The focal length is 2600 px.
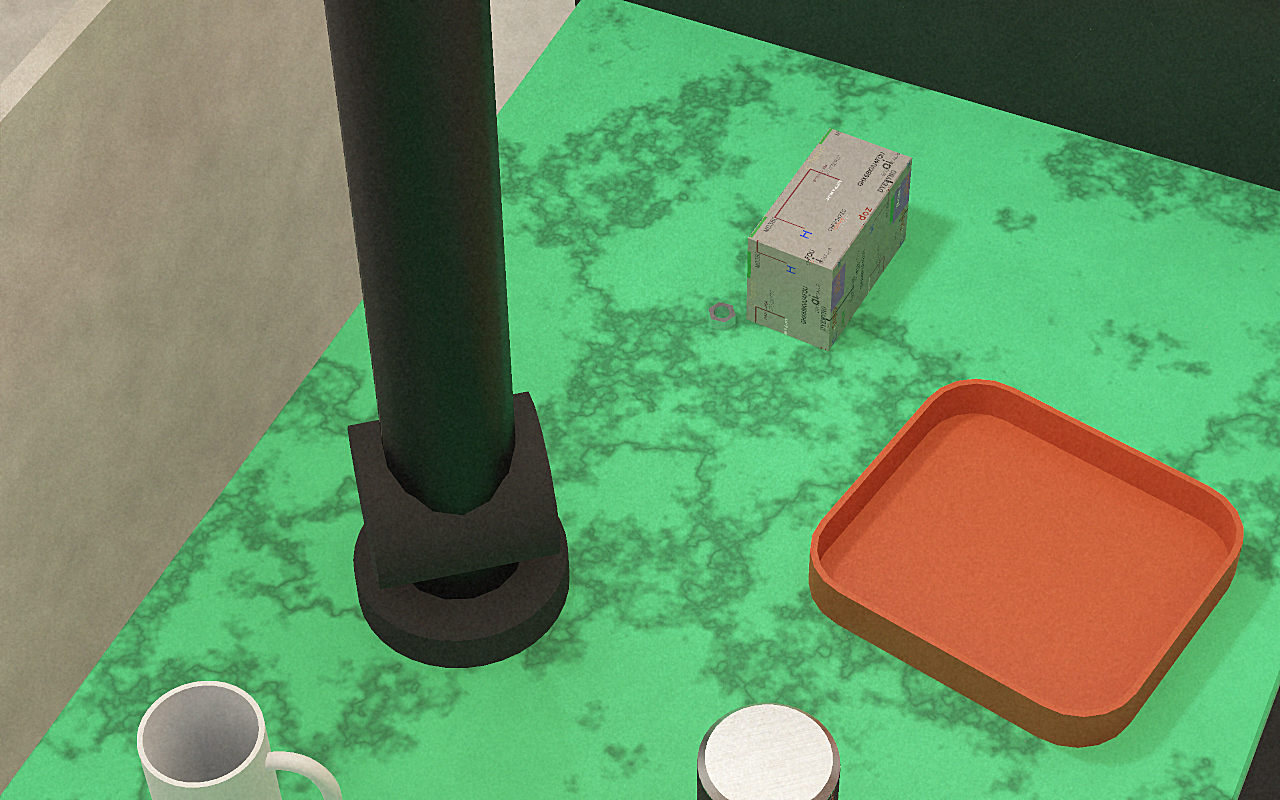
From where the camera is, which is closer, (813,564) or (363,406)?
(813,564)

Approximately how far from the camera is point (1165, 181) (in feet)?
5.82

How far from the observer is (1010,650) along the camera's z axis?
151.5cm

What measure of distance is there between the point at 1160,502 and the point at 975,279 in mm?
215

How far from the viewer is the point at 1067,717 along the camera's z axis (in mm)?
1453

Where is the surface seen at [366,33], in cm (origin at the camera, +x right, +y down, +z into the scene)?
(-11.9, -16.0, 113.7)

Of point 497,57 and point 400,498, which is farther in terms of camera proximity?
point 497,57

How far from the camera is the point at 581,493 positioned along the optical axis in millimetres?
1602

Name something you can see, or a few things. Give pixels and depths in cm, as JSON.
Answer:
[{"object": "nut", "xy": [721, 311], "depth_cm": 169.6}, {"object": "tray", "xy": [1026, 560], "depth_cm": 155.8}]

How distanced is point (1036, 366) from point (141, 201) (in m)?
0.64

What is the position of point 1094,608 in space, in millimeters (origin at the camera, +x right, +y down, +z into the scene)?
(268, 123, 1534)

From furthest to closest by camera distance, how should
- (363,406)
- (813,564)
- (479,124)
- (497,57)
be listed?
(497,57) > (363,406) > (813,564) > (479,124)

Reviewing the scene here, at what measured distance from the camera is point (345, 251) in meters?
2.19

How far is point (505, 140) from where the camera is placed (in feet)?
5.94

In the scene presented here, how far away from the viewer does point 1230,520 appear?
5.074 feet

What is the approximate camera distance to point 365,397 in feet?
5.44

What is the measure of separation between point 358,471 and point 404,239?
234 mm

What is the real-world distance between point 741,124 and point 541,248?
0.594 ft
